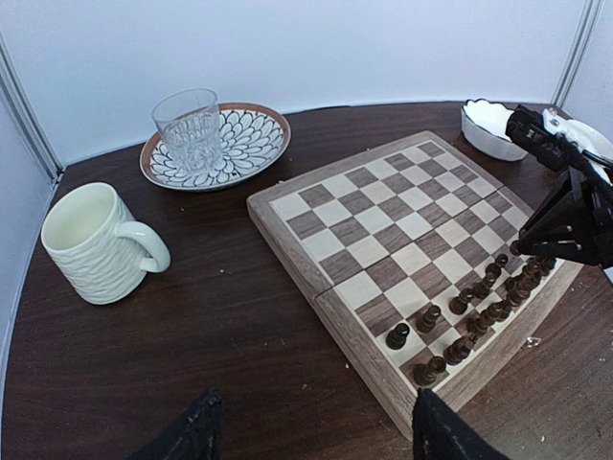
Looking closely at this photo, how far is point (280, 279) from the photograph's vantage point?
12.11 inches

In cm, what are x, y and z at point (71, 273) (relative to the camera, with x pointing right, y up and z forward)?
(-22.7, -3.2, 24.1)

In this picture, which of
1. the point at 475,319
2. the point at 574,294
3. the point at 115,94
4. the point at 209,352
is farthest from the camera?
the point at 115,94

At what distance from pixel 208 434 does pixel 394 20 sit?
0.59 metres

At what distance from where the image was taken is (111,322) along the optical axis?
27.1 centimetres

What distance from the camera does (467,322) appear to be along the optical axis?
0.25 m

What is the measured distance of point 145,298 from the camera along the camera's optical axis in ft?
0.95

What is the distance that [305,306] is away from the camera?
0.29 m

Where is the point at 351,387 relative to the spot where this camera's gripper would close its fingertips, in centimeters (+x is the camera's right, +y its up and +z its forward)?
(2.9, -6.7, 14.8)

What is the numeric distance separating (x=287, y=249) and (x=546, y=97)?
2.708ft

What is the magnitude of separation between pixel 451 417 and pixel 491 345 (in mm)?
203

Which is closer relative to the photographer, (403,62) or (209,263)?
(209,263)

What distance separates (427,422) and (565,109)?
956 millimetres

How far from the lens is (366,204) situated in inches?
13.26

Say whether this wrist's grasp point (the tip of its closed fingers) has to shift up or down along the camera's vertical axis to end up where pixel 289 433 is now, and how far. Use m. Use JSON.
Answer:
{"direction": "down", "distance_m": 0.096}

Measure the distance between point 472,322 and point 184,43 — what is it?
1.705 ft

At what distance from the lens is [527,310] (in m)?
0.25

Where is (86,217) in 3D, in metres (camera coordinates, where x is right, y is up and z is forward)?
(-0.243, 0.024, 0.284)

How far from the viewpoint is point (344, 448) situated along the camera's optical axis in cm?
21.0

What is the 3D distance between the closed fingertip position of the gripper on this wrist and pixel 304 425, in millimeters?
158

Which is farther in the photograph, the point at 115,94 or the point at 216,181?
the point at 115,94

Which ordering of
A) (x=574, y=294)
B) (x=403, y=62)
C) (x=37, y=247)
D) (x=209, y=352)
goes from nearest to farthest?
1. (x=209, y=352)
2. (x=574, y=294)
3. (x=37, y=247)
4. (x=403, y=62)

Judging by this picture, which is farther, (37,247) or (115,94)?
(115,94)

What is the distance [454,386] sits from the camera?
215 mm

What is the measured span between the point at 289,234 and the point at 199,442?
0.25 meters

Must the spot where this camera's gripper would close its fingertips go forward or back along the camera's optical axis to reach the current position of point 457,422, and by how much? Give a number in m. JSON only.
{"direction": "back", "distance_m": 0.024}

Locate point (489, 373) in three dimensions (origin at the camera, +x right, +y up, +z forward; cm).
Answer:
(14.2, -10.8, 22.1)
